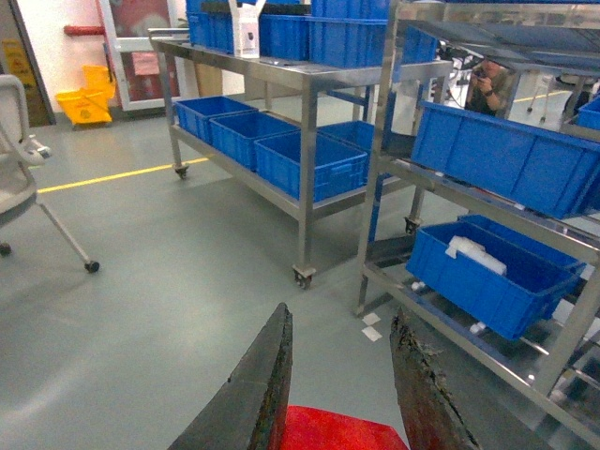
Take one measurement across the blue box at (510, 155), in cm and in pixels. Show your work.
Real size ≈ 16.9 cm
Endpoints: (501, 195), (518, 124)
Apparent size = √((518 − 501)² + (195 − 124)²) = 73 px
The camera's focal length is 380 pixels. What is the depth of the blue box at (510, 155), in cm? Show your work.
Depth = focal length × real size / apparent size = 380 × 16.9 / 73 = 88.0 cm
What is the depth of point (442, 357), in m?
0.076
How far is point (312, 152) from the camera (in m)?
1.338
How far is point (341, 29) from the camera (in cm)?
139.8
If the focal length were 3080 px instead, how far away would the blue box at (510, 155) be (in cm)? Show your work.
Depth = focal length × real size / apparent size = 3080 × 16.9 / 73 = 713.0 cm
